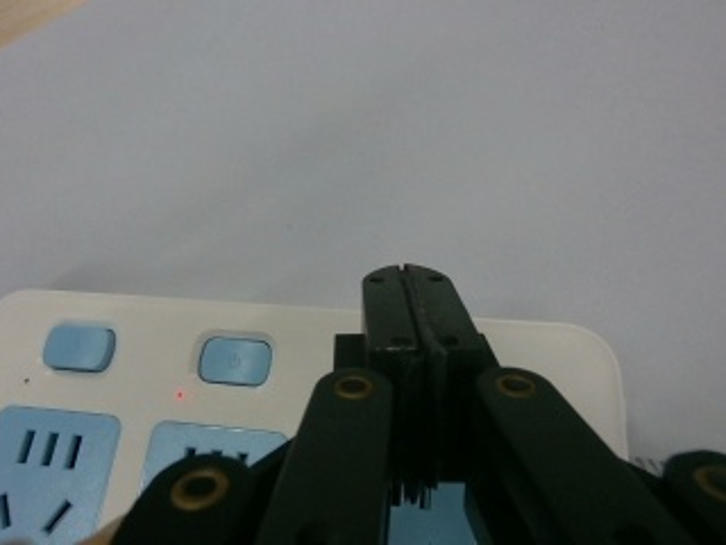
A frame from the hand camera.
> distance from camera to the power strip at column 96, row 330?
5.0 inches
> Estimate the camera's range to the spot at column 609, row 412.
4.3 inches
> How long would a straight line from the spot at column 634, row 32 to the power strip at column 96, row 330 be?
8.3 inches
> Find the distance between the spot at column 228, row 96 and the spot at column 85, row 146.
2.3 inches
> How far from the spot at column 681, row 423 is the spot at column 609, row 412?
1.7 inches
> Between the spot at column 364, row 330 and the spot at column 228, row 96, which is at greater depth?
the spot at column 228, row 96
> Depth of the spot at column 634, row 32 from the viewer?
7.3 inches
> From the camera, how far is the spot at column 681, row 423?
5.3 inches
